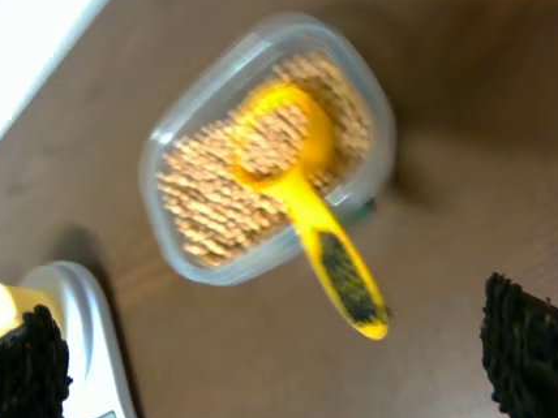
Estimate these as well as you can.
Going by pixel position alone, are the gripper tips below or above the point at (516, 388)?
above
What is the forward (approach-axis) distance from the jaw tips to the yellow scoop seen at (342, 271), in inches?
approximately 3.3 inches
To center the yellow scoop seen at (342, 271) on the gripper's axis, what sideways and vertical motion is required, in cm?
3.7 centimetres right and 4.1 centimetres down
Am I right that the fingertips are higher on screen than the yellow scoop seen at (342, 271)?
no
